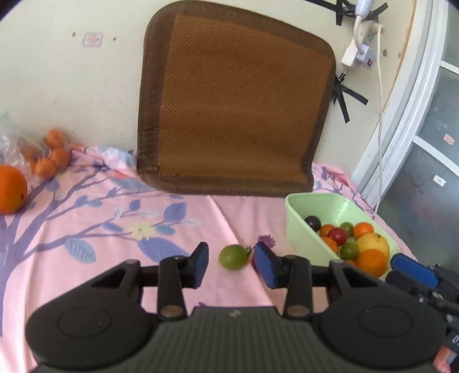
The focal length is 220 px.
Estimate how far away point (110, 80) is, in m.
0.27
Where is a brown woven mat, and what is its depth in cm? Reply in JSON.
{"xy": [235, 115], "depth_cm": 36.6}
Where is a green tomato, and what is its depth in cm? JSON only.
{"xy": [234, 257], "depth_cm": 21.4}
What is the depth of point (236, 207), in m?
0.33
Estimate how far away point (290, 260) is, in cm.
10.7
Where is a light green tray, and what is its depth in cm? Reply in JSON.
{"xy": [315, 201], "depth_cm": 33.6}
